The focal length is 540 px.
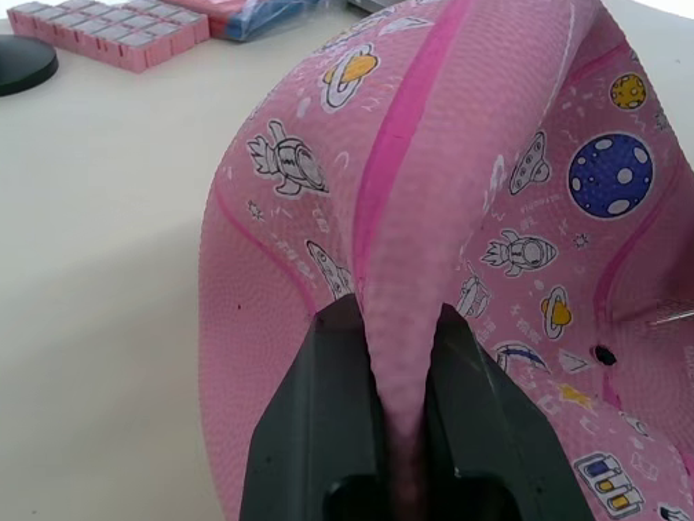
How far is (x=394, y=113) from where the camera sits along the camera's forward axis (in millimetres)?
75

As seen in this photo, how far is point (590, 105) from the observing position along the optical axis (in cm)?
14.2

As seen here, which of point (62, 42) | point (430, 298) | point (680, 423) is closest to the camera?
point (430, 298)

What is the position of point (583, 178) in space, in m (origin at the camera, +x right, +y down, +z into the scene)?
(0.065, -0.023, 0.152)

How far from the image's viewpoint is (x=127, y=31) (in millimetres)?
427

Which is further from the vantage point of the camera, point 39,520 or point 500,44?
point 39,520

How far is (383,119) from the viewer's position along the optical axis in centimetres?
7.5

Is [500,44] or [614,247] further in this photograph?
[614,247]

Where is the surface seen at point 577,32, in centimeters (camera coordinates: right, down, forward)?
(4.2, -4.2, 10.1)

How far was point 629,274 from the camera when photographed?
16.3 cm

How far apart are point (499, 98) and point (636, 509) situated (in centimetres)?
8.4

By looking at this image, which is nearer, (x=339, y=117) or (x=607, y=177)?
(x=339, y=117)

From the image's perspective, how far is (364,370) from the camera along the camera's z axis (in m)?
0.065

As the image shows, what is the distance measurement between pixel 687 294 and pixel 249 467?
0.507 ft

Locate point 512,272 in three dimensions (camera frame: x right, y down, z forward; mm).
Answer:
(47, 3, 157)

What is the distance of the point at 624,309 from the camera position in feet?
0.543

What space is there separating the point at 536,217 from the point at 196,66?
1.120ft

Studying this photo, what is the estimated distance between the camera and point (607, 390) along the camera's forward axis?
0.154 metres

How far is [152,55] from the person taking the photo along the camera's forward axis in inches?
16.19

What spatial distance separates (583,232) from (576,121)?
3.2 centimetres

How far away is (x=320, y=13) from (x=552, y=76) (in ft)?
1.615

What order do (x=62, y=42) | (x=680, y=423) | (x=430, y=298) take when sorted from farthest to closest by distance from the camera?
(x=62, y=42), (x=680, y=423), (x=430, y=298)

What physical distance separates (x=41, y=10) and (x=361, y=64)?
463 millimetres
